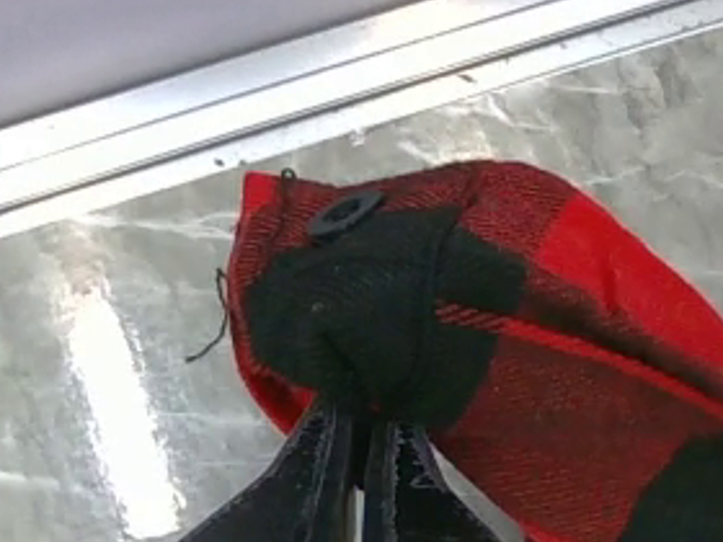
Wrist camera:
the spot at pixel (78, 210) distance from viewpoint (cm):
27.2
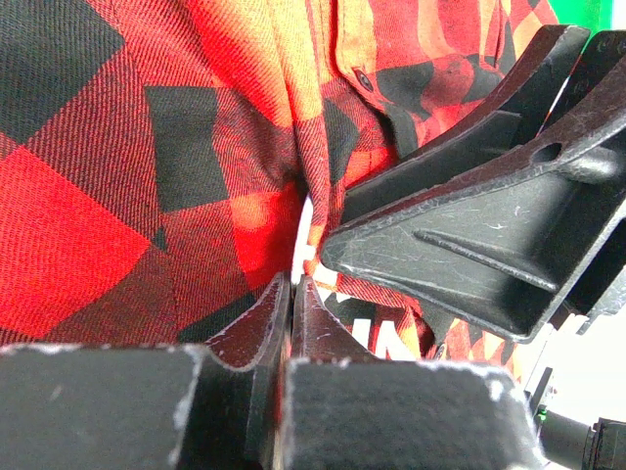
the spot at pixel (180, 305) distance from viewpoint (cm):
12.6
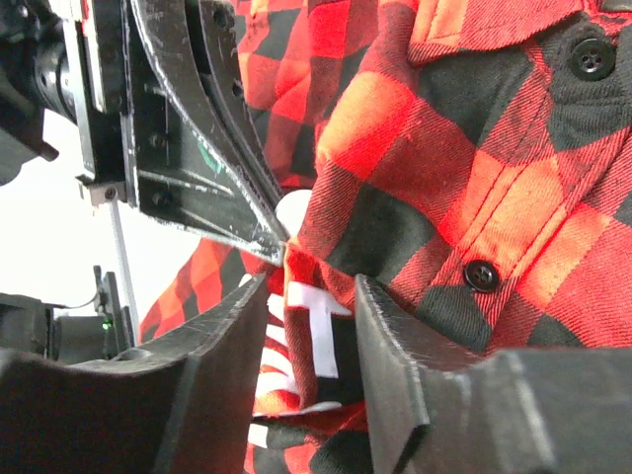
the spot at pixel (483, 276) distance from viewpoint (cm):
13.5
